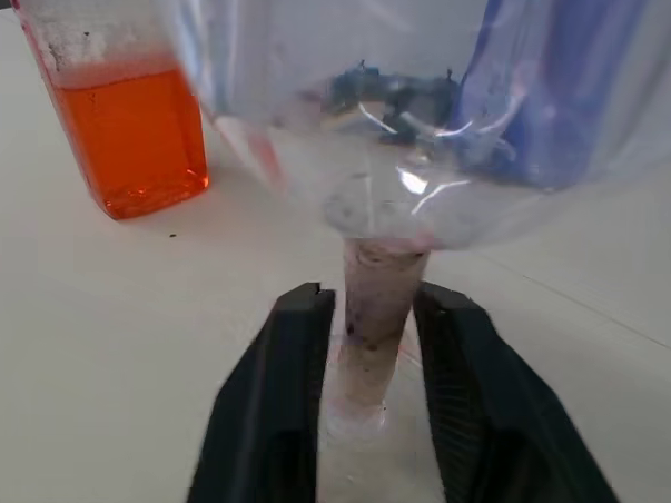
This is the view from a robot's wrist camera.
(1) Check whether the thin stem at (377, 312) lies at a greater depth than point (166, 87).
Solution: No
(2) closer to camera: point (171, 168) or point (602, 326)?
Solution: Point (602, 326)
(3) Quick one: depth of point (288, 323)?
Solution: About 7 centimeters
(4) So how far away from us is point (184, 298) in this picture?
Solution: About 17 centimeters
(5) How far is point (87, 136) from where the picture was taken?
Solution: About 18 centimeters
